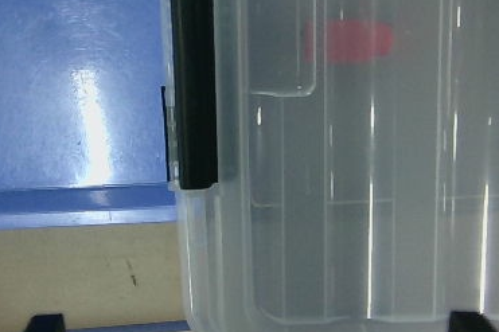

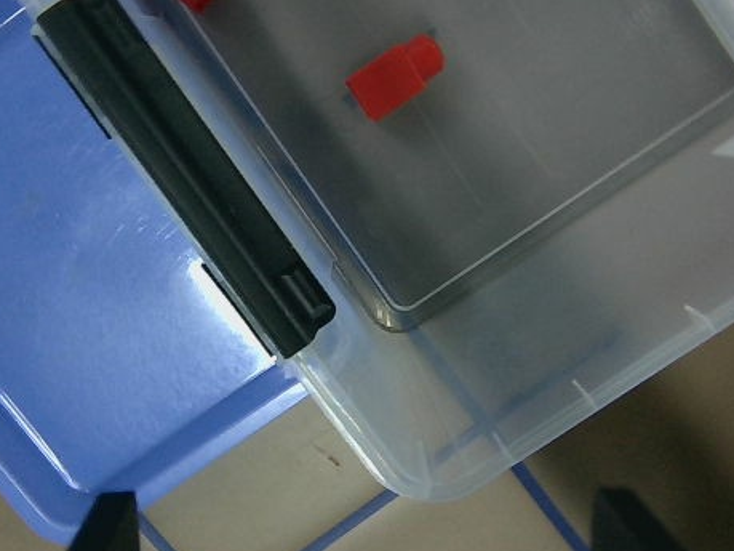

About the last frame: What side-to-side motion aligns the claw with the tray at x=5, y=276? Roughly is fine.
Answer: left by 0.22 meters
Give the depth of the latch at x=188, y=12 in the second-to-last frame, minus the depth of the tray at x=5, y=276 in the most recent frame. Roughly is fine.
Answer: -0.18 meters
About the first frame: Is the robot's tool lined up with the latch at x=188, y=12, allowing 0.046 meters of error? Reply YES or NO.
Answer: NO
